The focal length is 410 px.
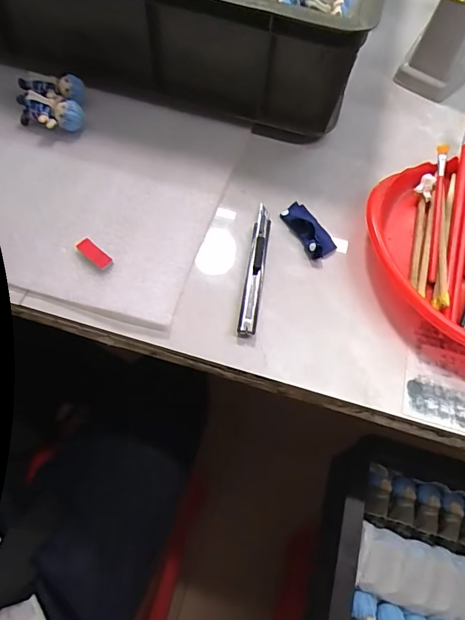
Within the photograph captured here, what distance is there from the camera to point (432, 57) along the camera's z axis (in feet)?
1.60

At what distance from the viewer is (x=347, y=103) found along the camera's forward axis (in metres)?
0.48

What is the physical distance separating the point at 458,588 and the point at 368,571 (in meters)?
0.09

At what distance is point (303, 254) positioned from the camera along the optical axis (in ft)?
1.28

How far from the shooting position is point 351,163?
44.3 centimetres

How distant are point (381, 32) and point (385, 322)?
0.44m

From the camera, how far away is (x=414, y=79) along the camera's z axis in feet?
1.65

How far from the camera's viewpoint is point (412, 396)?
0.33 metres

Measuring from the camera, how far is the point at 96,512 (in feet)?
1.39

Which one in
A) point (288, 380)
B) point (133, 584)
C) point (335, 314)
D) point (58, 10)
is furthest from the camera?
point (58, 10)

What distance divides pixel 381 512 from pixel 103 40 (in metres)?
0.61

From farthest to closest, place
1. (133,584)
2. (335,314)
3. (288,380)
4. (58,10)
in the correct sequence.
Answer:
(58,10)
(133,584)
(335,314)
(288,380)

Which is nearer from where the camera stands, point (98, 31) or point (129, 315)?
point (129, 315)

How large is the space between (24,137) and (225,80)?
226 mm

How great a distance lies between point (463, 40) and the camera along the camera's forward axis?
46.4cm

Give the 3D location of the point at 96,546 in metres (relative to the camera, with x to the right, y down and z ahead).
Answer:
(-0.132, 0.229, 0.401)

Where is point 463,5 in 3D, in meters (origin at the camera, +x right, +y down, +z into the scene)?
(0.253, -0.333, 0.452)

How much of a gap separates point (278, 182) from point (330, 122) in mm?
87

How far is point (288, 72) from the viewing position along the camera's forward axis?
1.389ft

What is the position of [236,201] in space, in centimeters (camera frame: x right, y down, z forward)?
(0.4, -10.9, 41.6)

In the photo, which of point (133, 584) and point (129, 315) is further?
point (133, 584)

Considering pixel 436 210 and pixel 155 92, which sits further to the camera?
pixel 155 92

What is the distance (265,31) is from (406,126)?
0.713 feet
